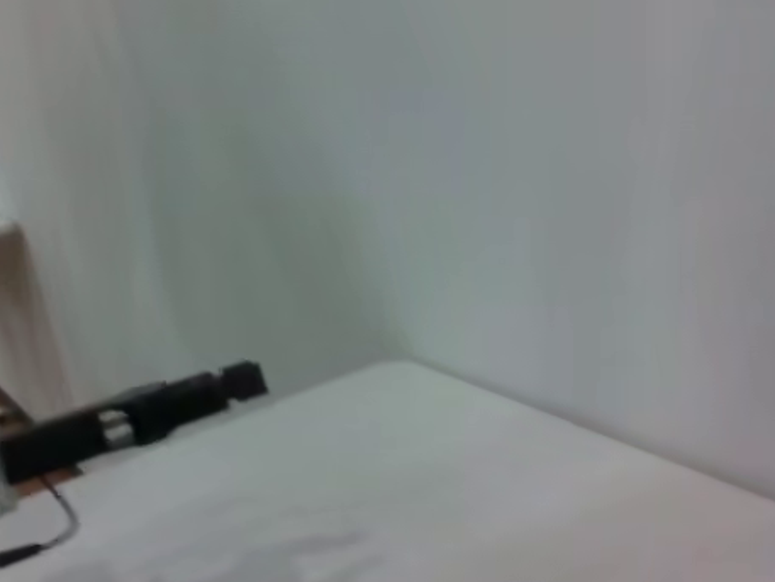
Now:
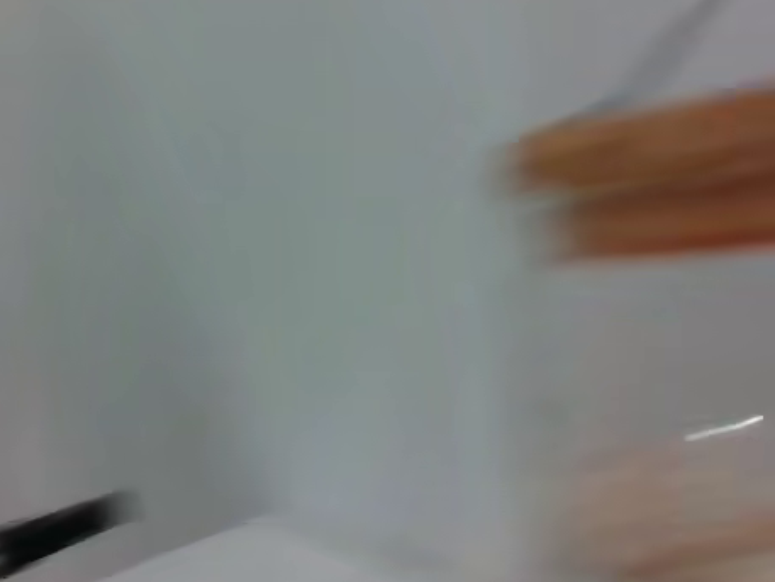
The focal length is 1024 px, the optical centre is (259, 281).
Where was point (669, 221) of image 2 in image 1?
out of view
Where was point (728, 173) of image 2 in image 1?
out of view
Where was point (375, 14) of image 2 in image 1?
out of view
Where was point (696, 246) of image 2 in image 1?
out of view
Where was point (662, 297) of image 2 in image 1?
out of view
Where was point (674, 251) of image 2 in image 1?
out of view
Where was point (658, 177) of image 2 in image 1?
out of view
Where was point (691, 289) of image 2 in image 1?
out of view
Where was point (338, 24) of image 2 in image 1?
out of view
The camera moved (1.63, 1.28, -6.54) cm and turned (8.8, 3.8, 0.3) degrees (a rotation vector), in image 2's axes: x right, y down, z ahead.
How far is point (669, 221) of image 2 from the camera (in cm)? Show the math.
Same point in image 1: out of view, so can't triangulate
Depth ~ 24.0 cm
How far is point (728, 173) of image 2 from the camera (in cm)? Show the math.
Same point in image 1: out of view, so can't triangulate
Depth ~ 22.0 cm
